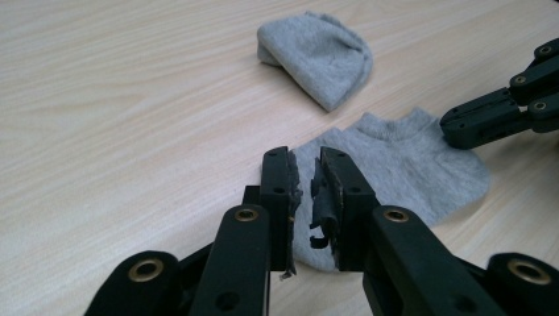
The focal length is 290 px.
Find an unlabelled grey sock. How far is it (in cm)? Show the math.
Pixel: (307, 44)
Edges: (275, 21), (359, 86)
Apparent size = √((359 - 275)² + (86 - 21)²) = 106 px
Actual size ≈ 8.0 cm
Depth = focal length × actual size / apparent size = 290 × 8.0 / 106 = 21.9 cm
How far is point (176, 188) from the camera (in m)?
0.160
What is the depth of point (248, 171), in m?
0.171
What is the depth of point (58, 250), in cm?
13.5
